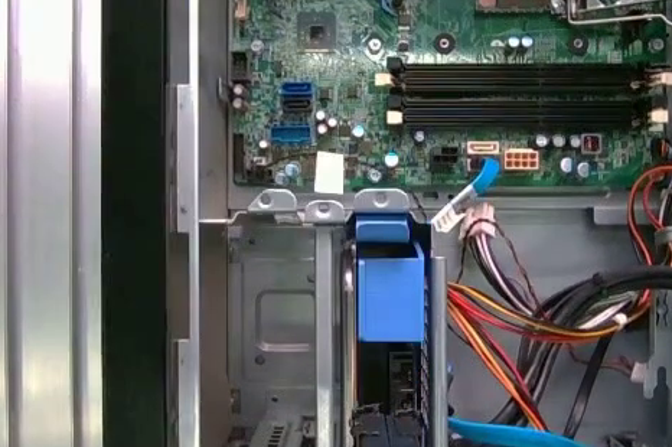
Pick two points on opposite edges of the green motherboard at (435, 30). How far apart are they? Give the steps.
Actual size ≈ 24.2 cm
Edge pixels: (232, 30), (665, 30)
Apparent size = 665 - 232 = 433 px
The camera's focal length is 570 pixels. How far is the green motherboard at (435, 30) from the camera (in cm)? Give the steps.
Distance from the camera = focal length · actual size / apparent size = 570 · 24.2 / 433 = 31.9 cm
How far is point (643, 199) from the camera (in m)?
0.302
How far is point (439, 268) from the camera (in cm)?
18.9
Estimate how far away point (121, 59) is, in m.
0.165
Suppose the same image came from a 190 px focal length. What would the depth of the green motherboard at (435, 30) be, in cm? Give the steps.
Distance from the camera = focal length · actual size / apparent size = 190 · 24.2 / 433 = 10.6 cm
